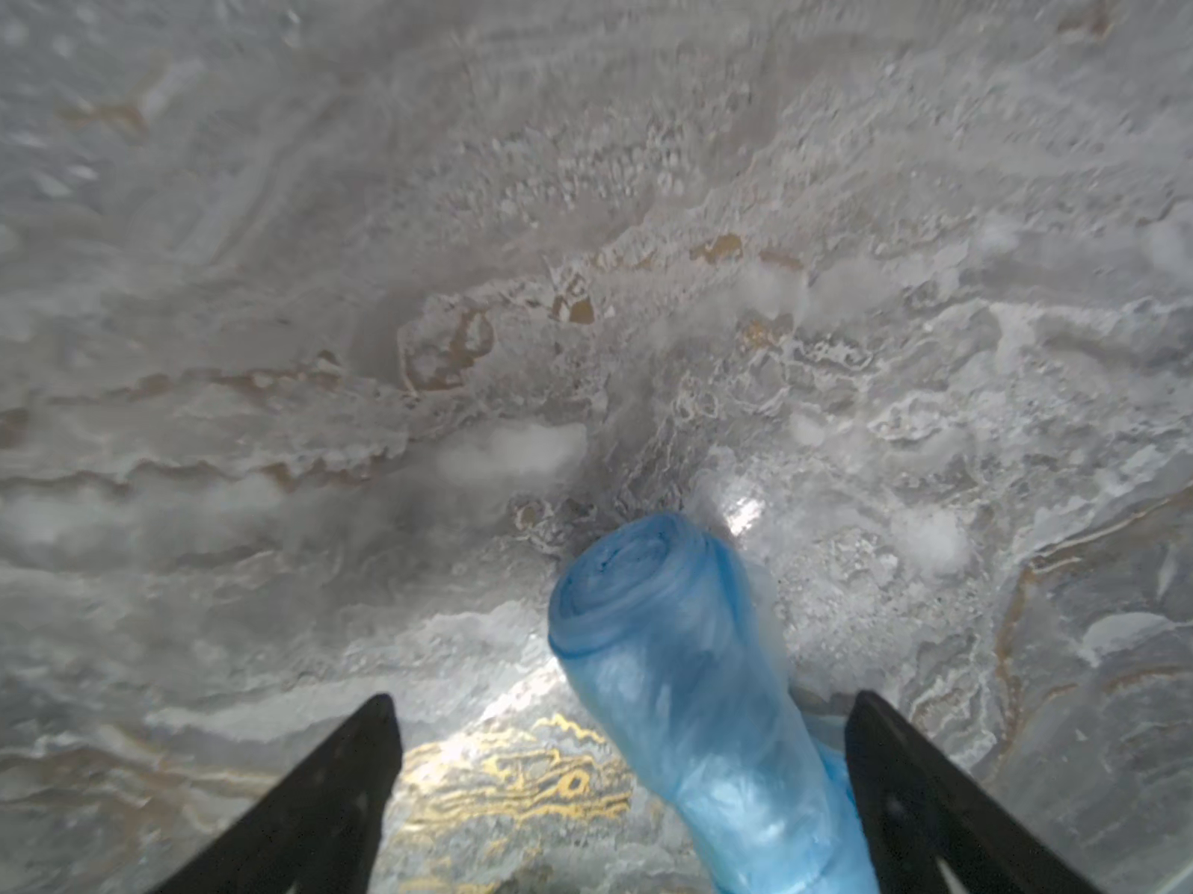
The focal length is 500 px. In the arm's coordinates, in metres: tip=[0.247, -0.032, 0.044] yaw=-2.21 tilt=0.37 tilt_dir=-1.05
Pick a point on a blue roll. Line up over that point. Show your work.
Blue roll: pixel (658, 648)
Going straight down, the gripper lands at: (628, 708)
Offset right in the image: about 0.006 m
Offset up in the image: about 0.011 m
Image right, in the arm's axes = (cos(yaw), sin(yaw)) = (cos(-2.21), sin(-2.21)) = (-0.597, -0.803)
Image up, in the arm's axes = (-sin(yaw), cos(yaw)) = (0.803, -0.597)
Move = offset right * image right + offset up * image up = 0.006 * (-0.597, -0.803) + 0.011 * (0.803, -0.597) = (0.005, -0.011) m
New position = tip + move = (0.247, -0.032) + (0.005, -0.011) = (0.252, -0.043) m
Distance to move = sqrt(0.005^2 + (-0.011)^2) = 0.012 m
Already lined up (within 0.02 m)? 0.012 < 0.02, so yes
